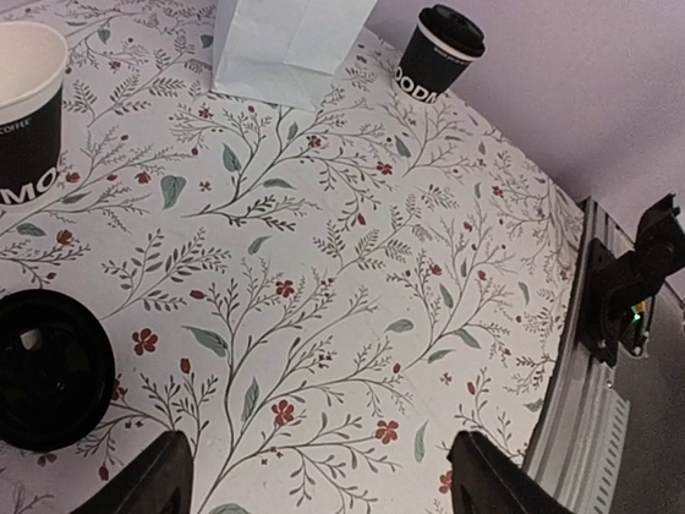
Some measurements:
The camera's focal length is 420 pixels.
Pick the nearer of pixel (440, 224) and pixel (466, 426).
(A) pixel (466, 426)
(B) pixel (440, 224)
(A) pixel (466, 426)
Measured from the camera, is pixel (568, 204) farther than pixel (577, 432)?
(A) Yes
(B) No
(A) Yes
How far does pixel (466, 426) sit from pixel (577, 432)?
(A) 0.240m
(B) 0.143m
(B) 0.143m
